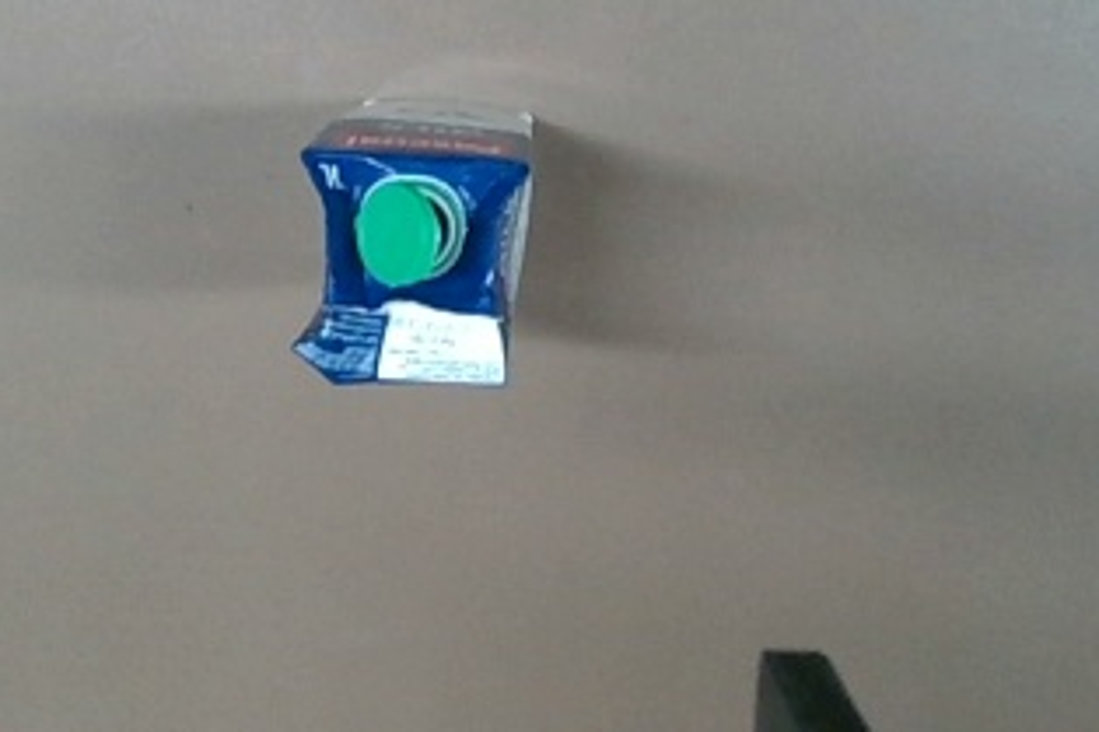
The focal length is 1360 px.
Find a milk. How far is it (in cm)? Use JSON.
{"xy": [418, 250], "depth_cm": 40.7}
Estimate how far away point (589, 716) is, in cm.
64.9
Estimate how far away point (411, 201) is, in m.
0.408
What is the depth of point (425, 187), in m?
0.414
